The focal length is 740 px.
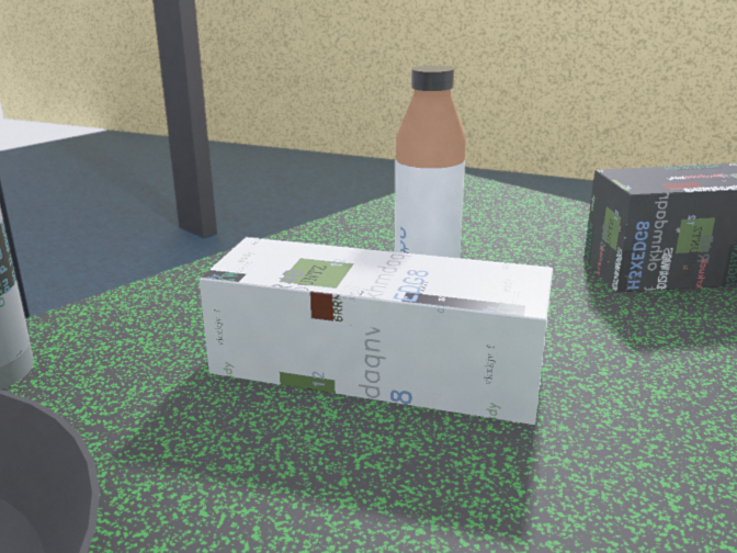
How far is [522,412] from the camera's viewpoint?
1.341 ft

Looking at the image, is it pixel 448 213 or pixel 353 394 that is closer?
pixel 353 394

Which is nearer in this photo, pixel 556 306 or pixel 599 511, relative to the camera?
pixel 599 511

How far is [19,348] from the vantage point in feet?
1.465

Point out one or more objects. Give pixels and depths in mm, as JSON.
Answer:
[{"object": "bottle", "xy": [430, 168], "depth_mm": 526}, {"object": "box", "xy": [381, 326], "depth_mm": 410}]

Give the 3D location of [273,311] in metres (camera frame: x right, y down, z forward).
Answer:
(-0.055, 0.020, 0.425)

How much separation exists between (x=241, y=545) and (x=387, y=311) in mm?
144

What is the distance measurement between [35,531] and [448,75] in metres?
0.376

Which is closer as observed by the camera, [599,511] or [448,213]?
[599,511]

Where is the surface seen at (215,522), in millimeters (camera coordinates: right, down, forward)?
(-71, 114, 340)

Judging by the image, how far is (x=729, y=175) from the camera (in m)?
0.571

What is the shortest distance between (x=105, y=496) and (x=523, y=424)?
0.730ft

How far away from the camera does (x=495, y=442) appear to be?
39.6 centimetres

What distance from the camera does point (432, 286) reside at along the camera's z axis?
1.371ft

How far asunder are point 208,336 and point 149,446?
3.12 inches

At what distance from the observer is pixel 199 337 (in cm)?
50.0

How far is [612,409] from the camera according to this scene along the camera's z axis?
1.393 feet

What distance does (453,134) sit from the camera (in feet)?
1.718
